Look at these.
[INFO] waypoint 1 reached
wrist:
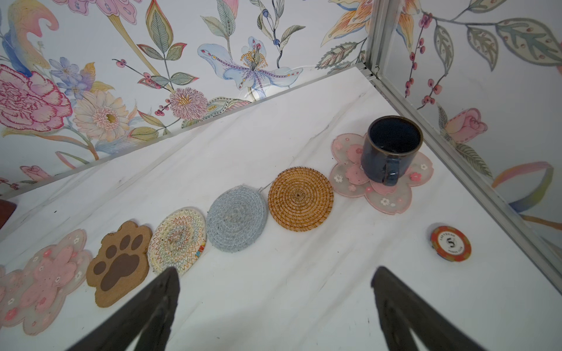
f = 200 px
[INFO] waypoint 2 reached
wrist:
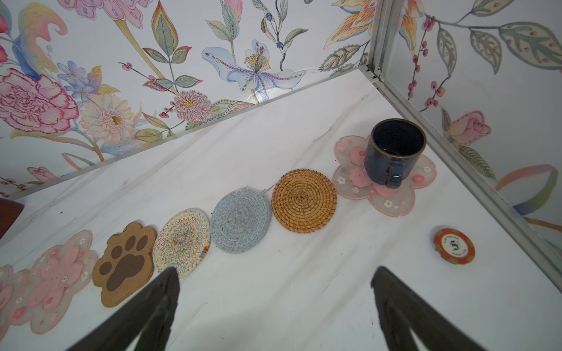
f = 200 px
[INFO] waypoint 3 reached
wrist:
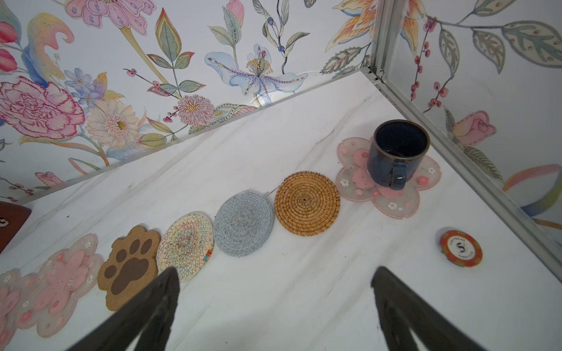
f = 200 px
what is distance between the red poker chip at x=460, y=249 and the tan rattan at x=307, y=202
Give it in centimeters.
Approximately 19.6 cm.
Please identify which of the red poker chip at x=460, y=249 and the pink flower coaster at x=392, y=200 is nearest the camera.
The red poker chip is closest.
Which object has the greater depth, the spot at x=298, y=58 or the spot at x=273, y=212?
It's the spot at x=298, y=58.
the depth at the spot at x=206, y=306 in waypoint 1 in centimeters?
27.6 cm, roughly.
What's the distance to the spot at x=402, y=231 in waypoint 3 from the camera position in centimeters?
The camera is 27.2 cm from the spot at x=402, y=231 in waypoint 3.
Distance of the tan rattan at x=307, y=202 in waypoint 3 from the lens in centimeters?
It's roughly 32.3 cm from the lens.
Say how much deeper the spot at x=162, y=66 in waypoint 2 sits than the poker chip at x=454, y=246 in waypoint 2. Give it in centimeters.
The spot at x=162, y=66 in waypoint 2 sits 17.5 cm further back.
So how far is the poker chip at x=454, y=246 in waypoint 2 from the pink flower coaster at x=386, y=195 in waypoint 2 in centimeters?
Close to 9.2 cm.
